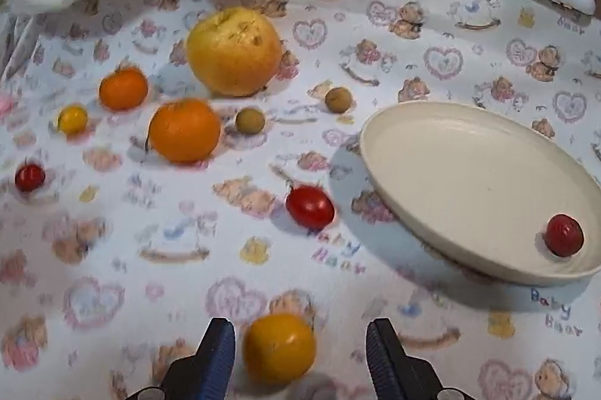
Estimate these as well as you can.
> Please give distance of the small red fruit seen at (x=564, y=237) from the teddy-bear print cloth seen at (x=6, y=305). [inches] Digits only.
12.8
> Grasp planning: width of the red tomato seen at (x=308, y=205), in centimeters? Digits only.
2.2
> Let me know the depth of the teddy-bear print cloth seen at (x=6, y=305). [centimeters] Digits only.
15.2
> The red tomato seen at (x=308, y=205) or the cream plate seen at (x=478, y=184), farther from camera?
cream plate
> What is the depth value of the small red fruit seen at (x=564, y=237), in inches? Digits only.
7.1
